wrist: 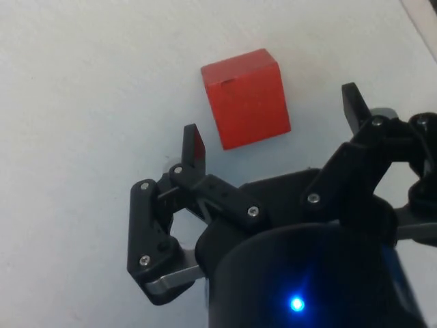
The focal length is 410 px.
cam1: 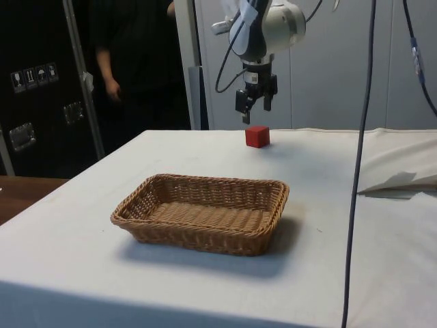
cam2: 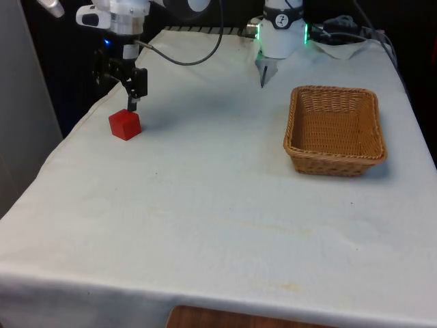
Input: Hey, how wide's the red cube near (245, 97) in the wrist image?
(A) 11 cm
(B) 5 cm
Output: (B)
